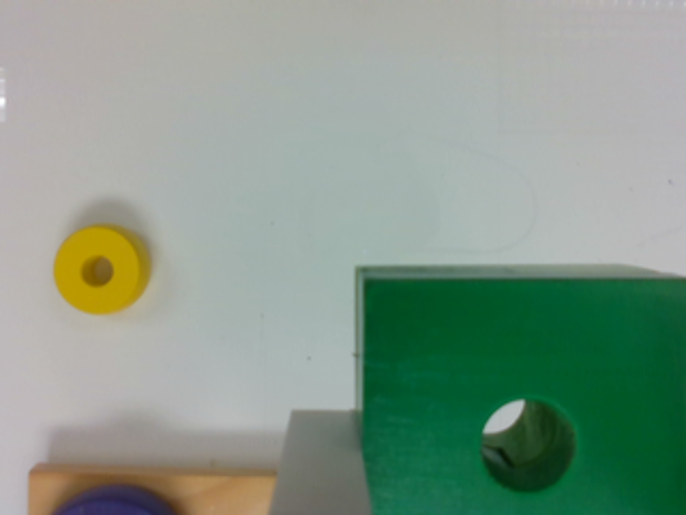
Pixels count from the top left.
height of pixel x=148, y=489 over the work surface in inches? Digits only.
0.8
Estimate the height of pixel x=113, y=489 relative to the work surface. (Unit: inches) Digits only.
1.2
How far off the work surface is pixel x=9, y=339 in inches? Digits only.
0.0
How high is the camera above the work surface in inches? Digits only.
14.3
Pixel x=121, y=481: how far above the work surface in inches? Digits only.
0.8
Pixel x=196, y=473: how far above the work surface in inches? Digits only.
0.6
